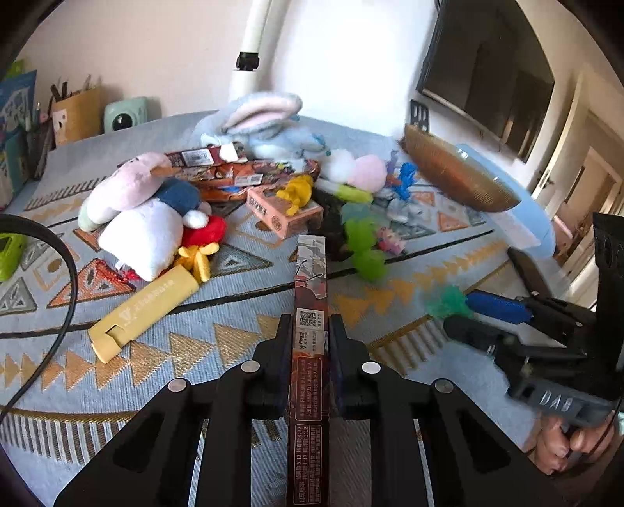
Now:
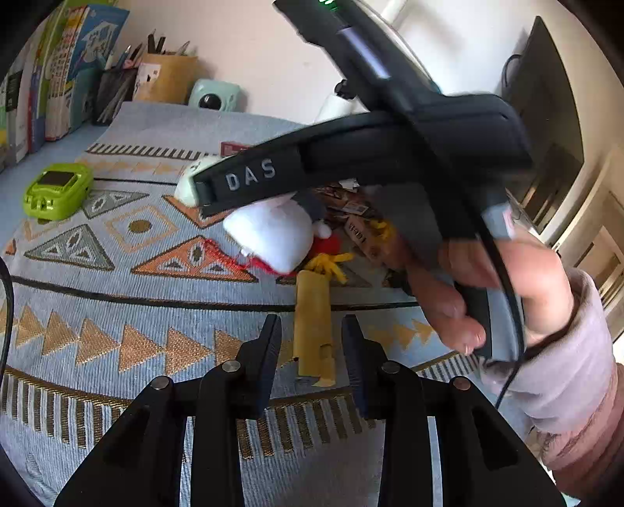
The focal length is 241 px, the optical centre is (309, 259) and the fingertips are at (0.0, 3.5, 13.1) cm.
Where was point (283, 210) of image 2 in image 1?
[143, 213]
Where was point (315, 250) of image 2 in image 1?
[185, 245]
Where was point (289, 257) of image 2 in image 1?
[153, 260]
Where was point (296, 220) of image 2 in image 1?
[158, 219]
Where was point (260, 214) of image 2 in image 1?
[125, 224]
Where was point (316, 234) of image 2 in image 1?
[187, 226]
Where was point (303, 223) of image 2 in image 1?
[166, 219]
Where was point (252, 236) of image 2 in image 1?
[121, 248]
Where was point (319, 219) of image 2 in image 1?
[191, 209]
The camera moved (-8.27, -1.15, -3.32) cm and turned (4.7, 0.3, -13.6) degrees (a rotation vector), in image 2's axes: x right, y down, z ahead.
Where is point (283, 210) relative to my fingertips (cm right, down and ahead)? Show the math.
Match in image 1: (143, 213)
Lens distortion: too large to triangulate
Estimated depth ≈ 16.1 cm
Right of the camera = (x - centre x) · depth / focal length = (283 - 309) · 16.1 / 241 = -1.7 cm
Down from the camera = (y - centre y) · depth / focal length = (210 - 259) · 16.1 / 241 = -3.3 cm
From the fingertips = (right, down, depth) - fingertips = (-1.7, -3.3, 16.1) - (0.0, 3.5, 13.1) = (-1.7, -6.8, 3.0) cm
Is that point where the fingertips would close? no
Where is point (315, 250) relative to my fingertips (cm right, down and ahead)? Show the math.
Match in image 1: (185, 245)
Lens distortion: noticeable, but triangulation still works here
Without the rotation = (185, 245) rotated by (-4.7, -0.3, 13.6) degrees = (189, 236)
Shift in x = 189 - 315 = -126 px
Pixels from centre = 189 - 309 = -120 px
Depth = (focal length · move right - pixels from centre · move ahead) / shift = (241 · (-8.27) - (-120) · (-3.32)) / (-126) = (-1993.07 - 398.4) / (-126) = -2391.47 / (-126) = 19.0 cm
Right of the camera = (x - centre x) · depth / focal length = (315 - 309) · 19.0 / 241 = 0.5 cm
Down from the camera = (y - centre y) · depth / focal length = (250 - 259) · 19.0 / 241 = -0.7 cm
From the fingertips = (right, down, depth) - fingertips = (0.5, -0.7, 19.0) - (0.0, 3.5, 13.1) = (0.5, -4.2, 5.9) cm
Is that point where the fingertips would close? no
